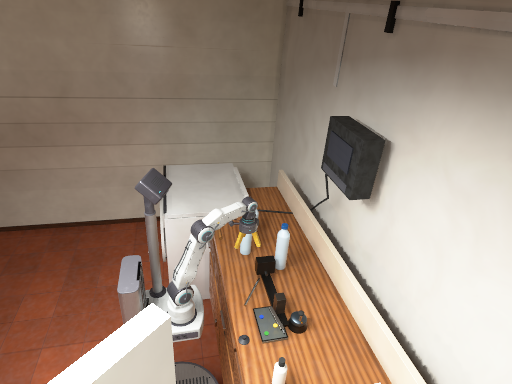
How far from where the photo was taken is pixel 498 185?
1.274 metres

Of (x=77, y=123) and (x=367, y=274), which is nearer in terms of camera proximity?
(x=367, y=274)

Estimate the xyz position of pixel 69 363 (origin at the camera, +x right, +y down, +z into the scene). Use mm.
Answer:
(-1391, 1279, 2553)

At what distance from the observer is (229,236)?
8.404ft

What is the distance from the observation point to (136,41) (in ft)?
10.539

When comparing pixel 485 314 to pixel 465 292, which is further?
pixel 465 292

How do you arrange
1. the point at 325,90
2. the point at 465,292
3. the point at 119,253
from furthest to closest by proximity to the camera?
the point at 119,253 > the point at 325,90 > the point at 465,292

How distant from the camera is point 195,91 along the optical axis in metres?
3.561

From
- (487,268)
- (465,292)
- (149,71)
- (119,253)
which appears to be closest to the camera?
(487,268)

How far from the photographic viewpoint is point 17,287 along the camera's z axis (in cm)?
314.9

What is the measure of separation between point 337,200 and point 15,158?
126.72 inches

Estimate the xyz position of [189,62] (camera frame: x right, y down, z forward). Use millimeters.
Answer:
(-662, -1290, 3409)

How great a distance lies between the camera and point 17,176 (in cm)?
357.5

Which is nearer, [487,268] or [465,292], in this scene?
[487,268]

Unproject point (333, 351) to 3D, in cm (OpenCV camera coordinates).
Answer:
(40.1, 82.6, 177.3)

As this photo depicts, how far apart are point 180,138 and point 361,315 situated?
2.679 metres

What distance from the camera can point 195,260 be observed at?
1597mm

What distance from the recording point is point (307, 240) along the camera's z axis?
258.5cm

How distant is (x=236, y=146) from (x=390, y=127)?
2.310 m

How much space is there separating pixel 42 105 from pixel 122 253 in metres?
1.657

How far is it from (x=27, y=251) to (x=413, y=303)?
3677 mm

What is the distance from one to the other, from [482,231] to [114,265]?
10.559 ft

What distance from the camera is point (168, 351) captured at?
588 mm
